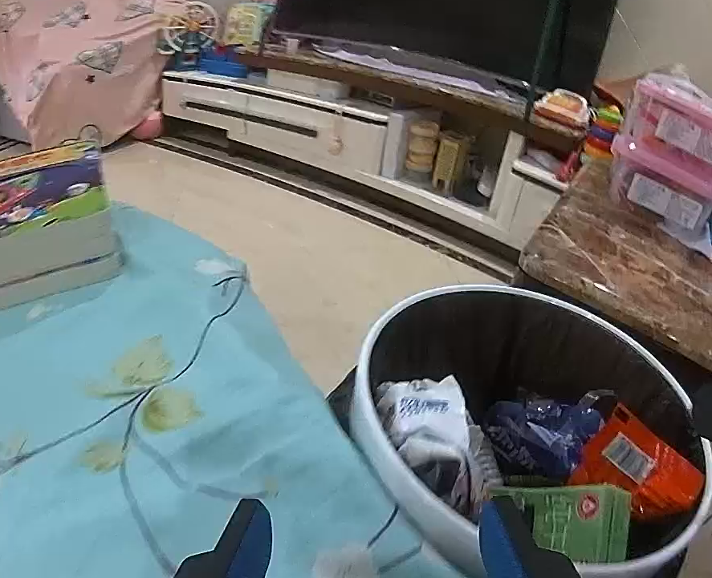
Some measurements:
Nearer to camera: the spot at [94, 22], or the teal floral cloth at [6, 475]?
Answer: teal floral cloth at [6, 475]
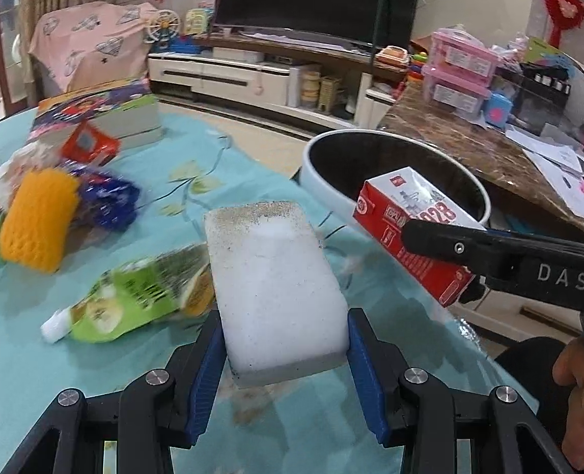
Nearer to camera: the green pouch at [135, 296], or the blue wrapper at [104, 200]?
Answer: green pouch
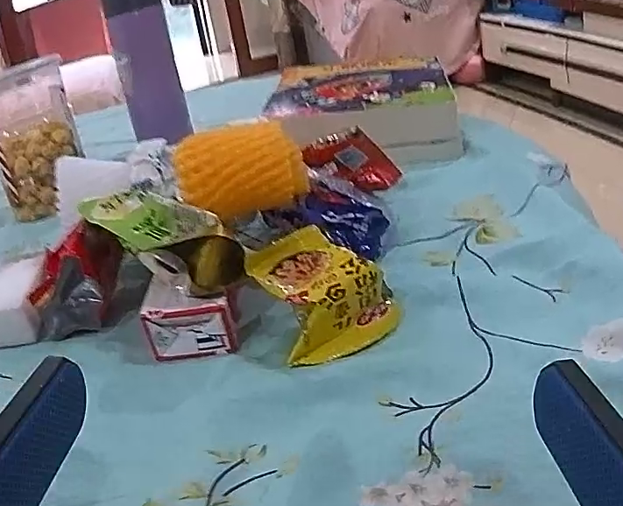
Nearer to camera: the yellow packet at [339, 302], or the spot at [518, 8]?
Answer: yellow packet at [339, 302]
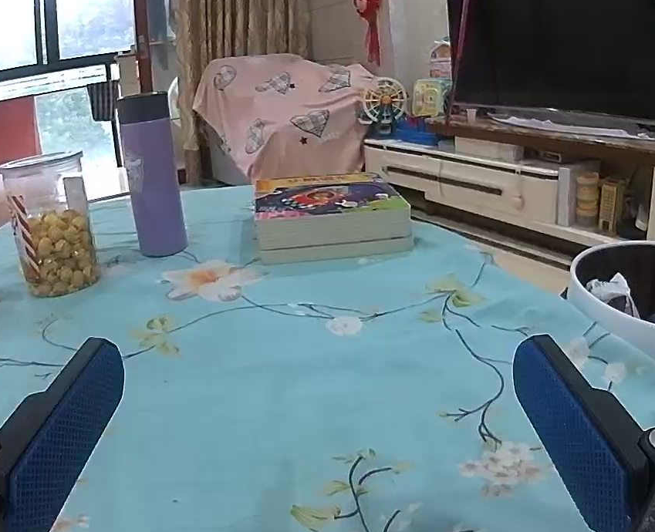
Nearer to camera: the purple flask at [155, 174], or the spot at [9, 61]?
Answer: purple flask at [155, 174]
